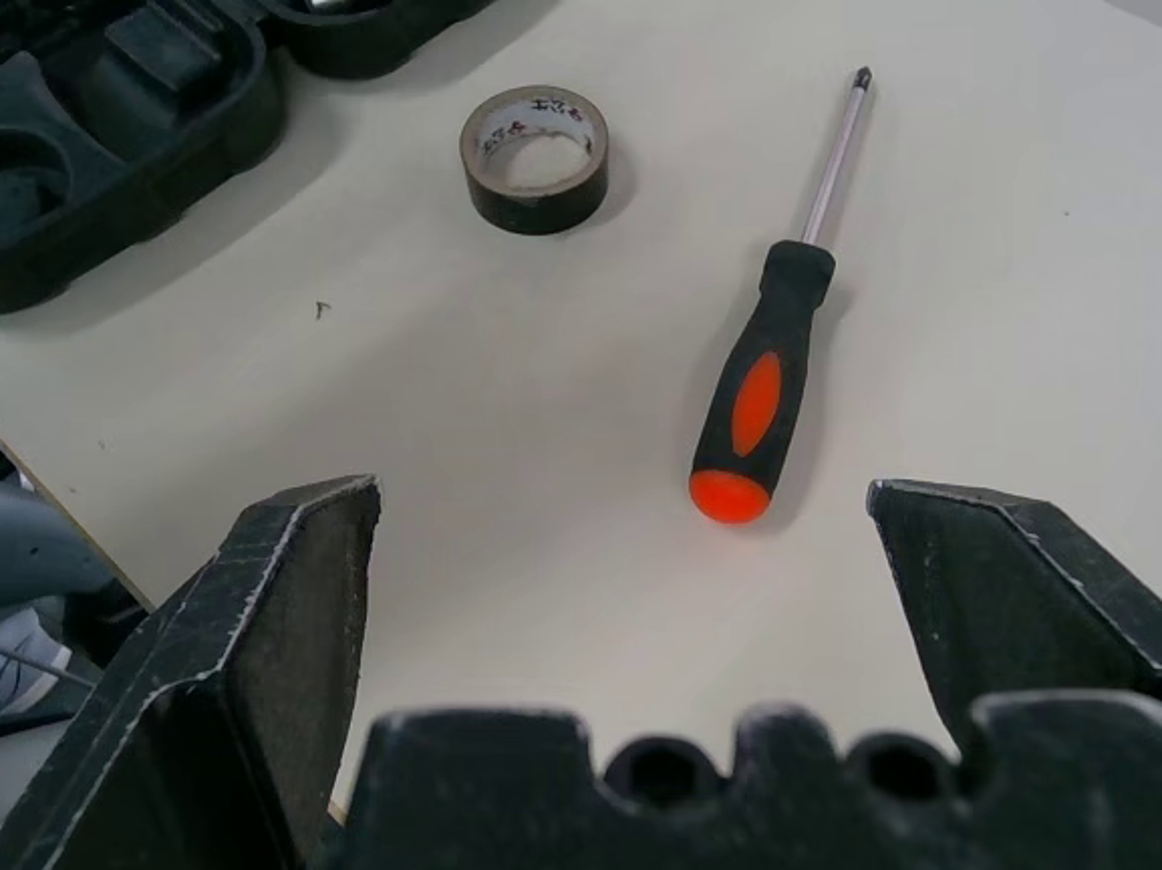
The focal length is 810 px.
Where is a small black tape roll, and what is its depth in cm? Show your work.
Pixel: (526, 111)
Opposite edges: (464, 161), (607, 161)
Span in the image = 607 - 464 = 143 px
True span ≈ 4.8 cm
Depth = focal length × true span / span in the image = 810 × 4.8 / 143 = 27.2 cm
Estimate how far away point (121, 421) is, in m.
0.249
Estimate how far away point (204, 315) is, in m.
0.265
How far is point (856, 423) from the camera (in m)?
0.240
